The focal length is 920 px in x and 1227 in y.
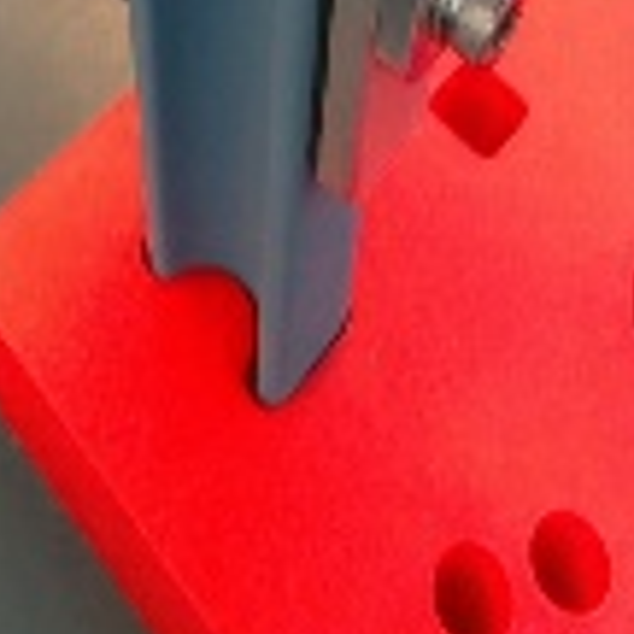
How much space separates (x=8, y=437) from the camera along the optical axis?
0.740 feet

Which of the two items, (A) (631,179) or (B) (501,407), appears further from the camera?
(A) (631,179)

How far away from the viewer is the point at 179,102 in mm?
165

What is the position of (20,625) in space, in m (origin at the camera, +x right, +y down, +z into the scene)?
(-0.069, 0.053, 0.209)

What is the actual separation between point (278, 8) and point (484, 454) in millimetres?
90

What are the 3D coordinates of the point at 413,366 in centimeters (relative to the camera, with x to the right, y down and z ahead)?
(1.9, 0.7, 19.2)

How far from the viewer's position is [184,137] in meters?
0.17

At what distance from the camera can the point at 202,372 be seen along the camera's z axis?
0.18 metres

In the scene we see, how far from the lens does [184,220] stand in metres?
0.18

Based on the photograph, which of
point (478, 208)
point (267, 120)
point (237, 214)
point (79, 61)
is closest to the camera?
point (267, 120)

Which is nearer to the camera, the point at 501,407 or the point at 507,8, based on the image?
the point at 507,8

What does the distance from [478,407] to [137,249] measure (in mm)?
75

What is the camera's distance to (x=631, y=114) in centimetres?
22.6

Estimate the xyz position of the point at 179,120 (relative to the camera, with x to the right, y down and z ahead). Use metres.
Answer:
(-0.026, -0.028, 0.168)

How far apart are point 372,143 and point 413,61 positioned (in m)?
0.02

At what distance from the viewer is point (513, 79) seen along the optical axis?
22.6 centimetres

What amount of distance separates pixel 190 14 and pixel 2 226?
2.63 inches

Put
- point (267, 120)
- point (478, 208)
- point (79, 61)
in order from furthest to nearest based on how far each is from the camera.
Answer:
point (79, 61) → point (478, 208) → point (267, 120)

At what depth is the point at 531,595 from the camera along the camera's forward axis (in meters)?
0.18

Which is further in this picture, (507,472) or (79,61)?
(79,61)

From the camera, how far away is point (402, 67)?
0.12m

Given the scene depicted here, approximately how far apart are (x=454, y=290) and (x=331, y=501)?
0.05 metres

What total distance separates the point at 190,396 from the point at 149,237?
0.088ft
